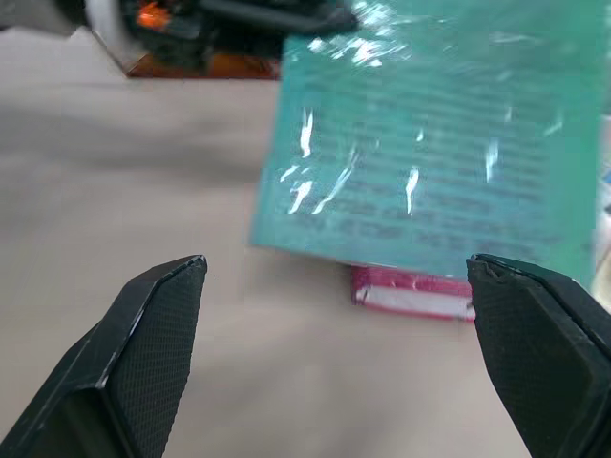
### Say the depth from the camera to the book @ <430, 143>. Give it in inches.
6.3

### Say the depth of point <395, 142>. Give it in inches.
6.4

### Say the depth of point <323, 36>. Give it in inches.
6.8

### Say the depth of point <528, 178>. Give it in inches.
6.1

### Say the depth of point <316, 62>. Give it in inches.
6.7

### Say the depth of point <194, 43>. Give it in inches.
7.0

